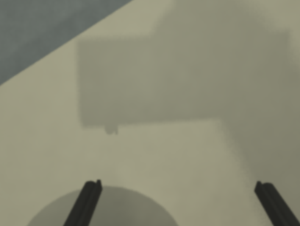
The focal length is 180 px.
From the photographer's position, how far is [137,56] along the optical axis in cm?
17.2

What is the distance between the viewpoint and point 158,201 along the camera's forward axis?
0.171 meters

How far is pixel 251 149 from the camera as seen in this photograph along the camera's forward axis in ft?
0.567

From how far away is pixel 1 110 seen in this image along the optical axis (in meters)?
0.170

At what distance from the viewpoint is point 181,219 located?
0.561 ft

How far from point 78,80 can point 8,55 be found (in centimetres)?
117.0

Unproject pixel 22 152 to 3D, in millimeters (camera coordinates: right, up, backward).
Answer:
(-117, -37, -170)

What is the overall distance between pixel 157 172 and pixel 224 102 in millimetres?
97

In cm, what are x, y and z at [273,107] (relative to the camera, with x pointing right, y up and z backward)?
(12.7, 0.6, -17.4)

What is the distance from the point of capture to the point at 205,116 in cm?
17.2

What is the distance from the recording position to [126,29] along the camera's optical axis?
17.2 centimetres

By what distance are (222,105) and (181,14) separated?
0.098 metres

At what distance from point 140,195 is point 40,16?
123.3 centimetres

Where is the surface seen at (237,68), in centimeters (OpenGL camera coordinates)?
(8.8, 4.4, -17.3)

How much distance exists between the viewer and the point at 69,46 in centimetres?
17.1

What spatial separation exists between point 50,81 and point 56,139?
0.054m

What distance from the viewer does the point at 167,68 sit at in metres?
0.172
